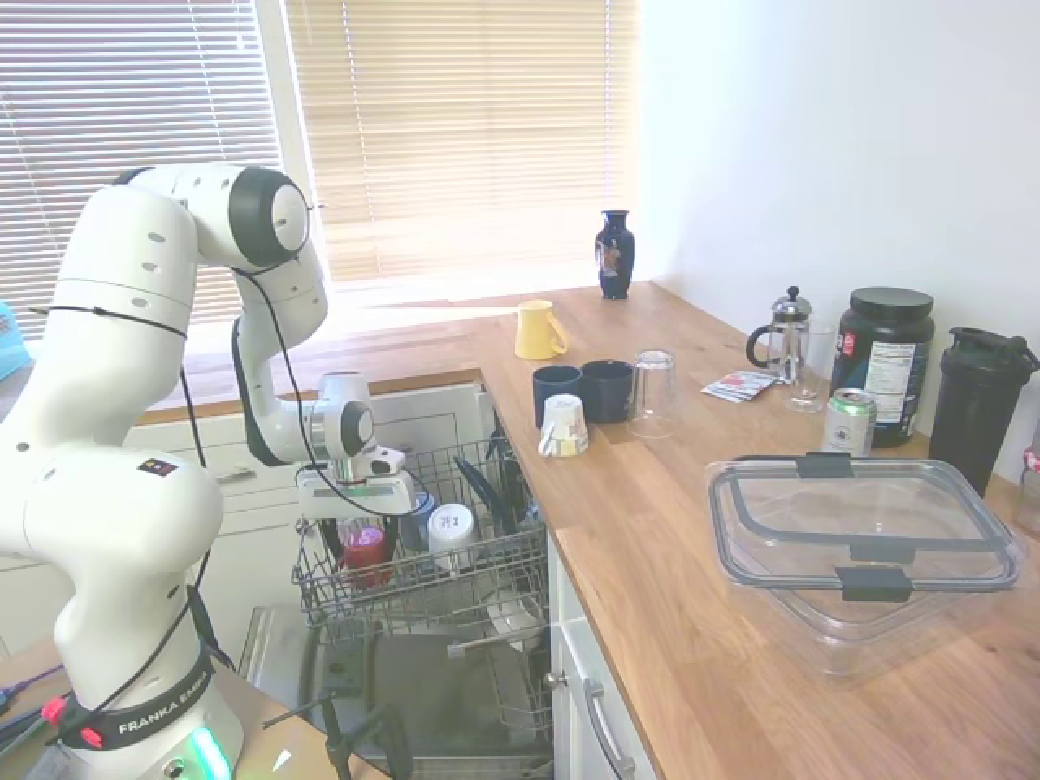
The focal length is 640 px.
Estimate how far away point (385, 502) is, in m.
1.094
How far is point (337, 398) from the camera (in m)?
0.988
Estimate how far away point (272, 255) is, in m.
0.671
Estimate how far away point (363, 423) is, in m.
0.997
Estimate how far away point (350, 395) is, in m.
1.014
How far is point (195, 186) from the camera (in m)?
0.652
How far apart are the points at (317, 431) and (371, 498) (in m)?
0.193
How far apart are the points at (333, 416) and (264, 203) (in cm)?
39.1
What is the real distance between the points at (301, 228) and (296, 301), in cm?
15.3
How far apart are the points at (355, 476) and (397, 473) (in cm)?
7.0
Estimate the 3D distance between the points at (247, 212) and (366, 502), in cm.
59.0
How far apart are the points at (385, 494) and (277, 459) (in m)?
0.199
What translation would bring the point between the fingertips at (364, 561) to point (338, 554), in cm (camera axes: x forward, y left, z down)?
-1.1, 4.3, -1.4
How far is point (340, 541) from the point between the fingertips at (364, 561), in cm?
5.6
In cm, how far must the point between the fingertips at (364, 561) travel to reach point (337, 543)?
5.9
